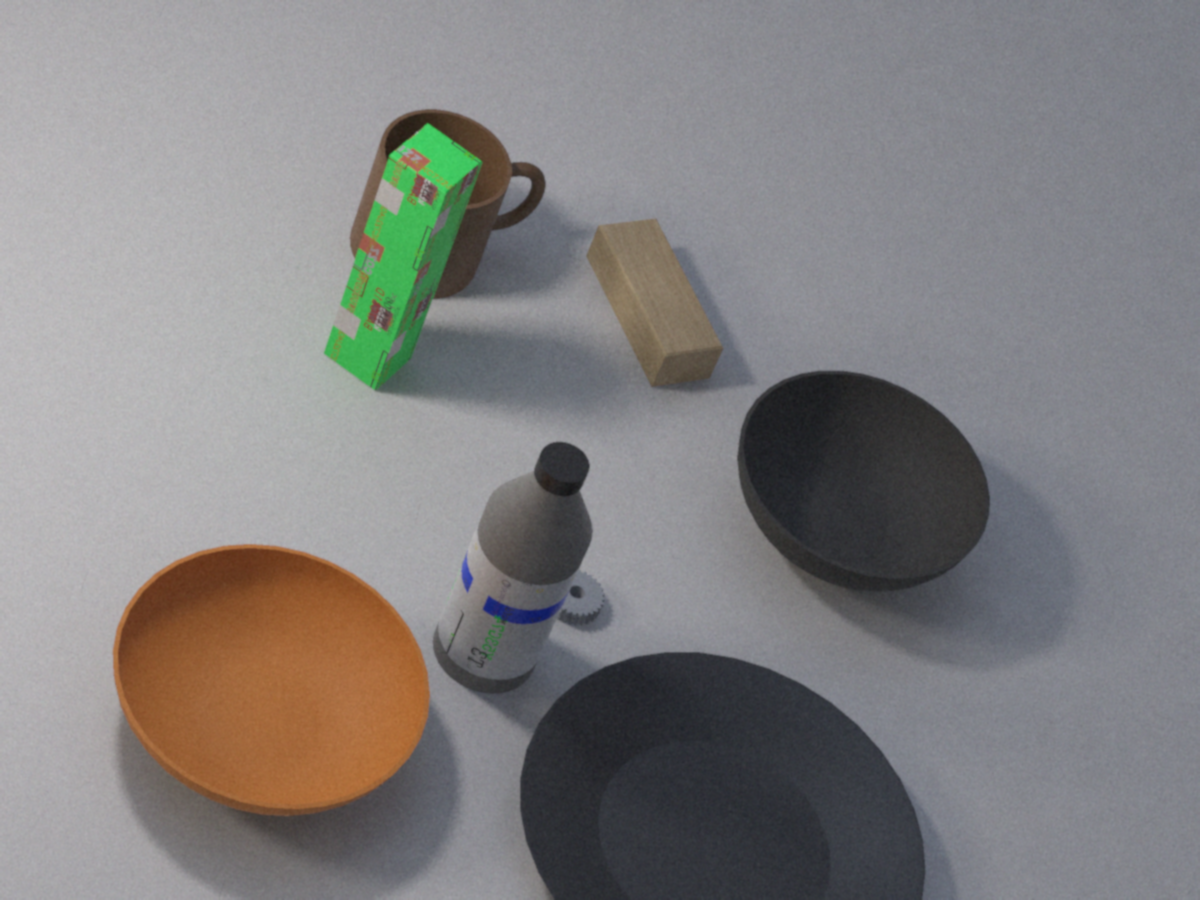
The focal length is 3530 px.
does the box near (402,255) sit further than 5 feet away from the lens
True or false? true
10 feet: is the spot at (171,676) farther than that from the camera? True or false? false
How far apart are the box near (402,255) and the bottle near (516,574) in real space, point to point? 0.8 feet
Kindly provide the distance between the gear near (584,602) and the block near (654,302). 0.8 feet
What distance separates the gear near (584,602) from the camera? 7.2 feet
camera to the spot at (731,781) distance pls 7.1 feet
